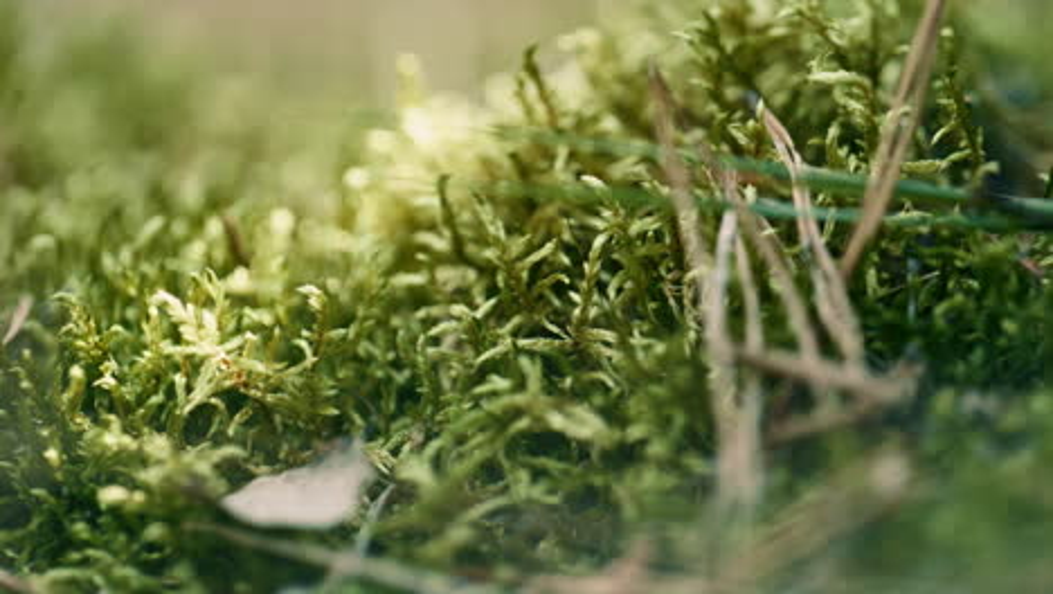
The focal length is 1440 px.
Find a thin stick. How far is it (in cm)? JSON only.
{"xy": [727, 388], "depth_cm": 17.9}
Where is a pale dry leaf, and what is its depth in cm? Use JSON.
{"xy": [304, 493], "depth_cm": 19.2}
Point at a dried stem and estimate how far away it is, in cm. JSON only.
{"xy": [817, 250], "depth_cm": 19.3}
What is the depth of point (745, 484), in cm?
16.5
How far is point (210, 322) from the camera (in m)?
0.21
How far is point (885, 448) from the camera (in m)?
0.16
